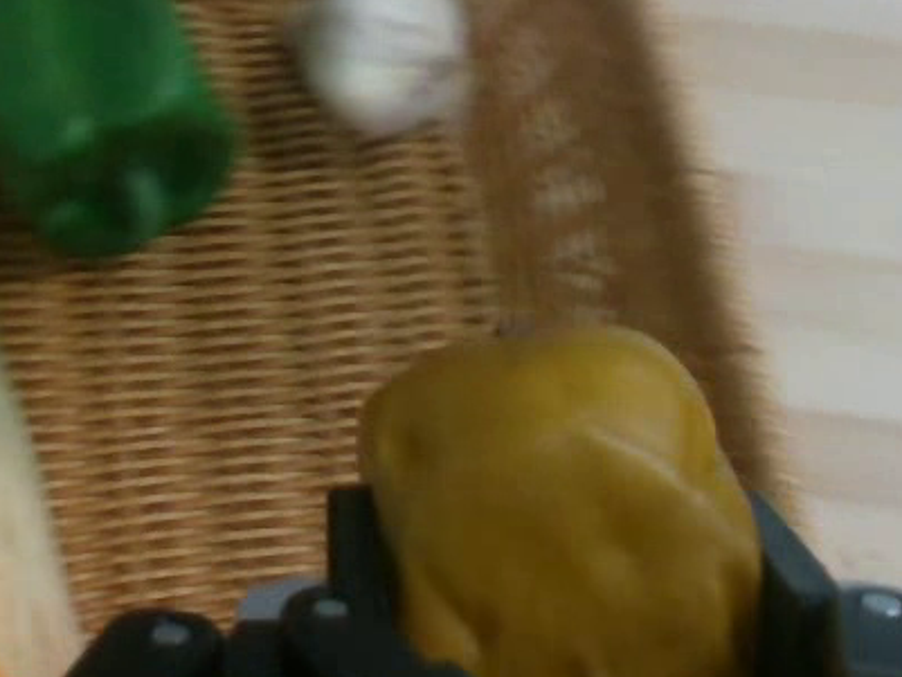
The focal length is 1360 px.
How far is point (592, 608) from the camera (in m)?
0.147
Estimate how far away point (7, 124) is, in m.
0.345
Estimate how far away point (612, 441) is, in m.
0.150
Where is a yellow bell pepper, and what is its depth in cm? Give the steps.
Location: (565, 522)
Opposite edges: (402, 582), (754, 530)
Span in the image = √((754 − 402)² + (582 − 530)²) = 356 px
Actual span ≈ 4.0 cm
Depth = focal length × actual span / span in the image = 1360 × 4.0 / 356 = 15.3 cm
